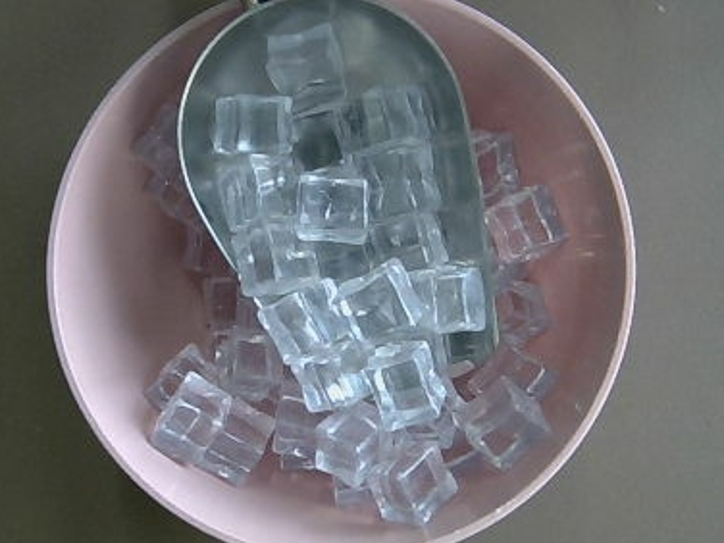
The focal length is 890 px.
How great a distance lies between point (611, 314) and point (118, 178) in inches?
7.25

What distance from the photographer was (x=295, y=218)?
31.4 cm

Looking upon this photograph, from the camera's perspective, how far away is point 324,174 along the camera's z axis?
0.317 m

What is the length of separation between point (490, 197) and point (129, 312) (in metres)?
0.149

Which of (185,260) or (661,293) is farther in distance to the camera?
(661,293)

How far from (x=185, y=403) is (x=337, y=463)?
0.198 ft

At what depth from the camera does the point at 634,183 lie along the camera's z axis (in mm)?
406

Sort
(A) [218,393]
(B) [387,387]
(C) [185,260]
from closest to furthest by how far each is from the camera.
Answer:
(B) [387,387]
(A) [218,393]
(C) [185,260]

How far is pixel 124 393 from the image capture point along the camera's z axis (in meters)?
0.325

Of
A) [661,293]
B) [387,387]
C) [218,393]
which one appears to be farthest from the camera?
[661,293]

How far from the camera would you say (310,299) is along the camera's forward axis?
0.311 metres

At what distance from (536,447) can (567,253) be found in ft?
0.254

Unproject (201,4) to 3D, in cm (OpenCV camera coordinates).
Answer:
(-7.4, -12.2, 41.3)

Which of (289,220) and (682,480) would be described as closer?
(289,220)

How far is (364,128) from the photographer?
31.6 cm

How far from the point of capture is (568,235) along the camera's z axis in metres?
0.343

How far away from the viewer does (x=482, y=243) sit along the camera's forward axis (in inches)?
12.14

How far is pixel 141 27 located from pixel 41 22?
4.7cm

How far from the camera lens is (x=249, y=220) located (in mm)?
314

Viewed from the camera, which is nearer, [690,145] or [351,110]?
[351,110]

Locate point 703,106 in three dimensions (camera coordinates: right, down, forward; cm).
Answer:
(15.0, -7.2, 41.0)

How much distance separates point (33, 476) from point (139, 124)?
17.1cm

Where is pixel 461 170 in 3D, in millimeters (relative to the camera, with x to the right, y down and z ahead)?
(33, -34, 307)
